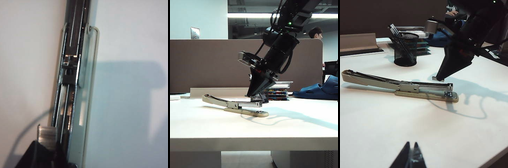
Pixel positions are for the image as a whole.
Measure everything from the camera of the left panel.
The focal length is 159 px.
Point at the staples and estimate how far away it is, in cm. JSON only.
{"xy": [45, 135], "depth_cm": 10.0}
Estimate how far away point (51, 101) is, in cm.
15.4
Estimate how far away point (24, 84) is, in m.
0.163
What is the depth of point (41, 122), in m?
0.154
